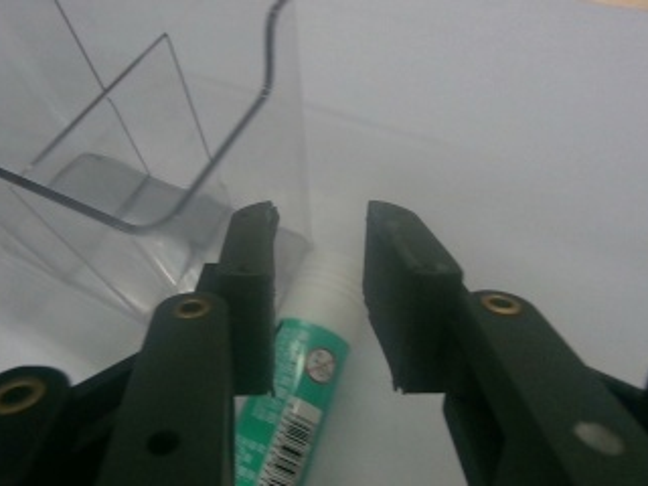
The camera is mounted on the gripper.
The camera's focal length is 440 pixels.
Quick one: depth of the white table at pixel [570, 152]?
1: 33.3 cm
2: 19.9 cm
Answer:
2
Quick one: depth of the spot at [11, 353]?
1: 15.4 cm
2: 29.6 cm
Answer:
1
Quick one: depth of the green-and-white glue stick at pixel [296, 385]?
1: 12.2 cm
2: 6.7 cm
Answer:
1
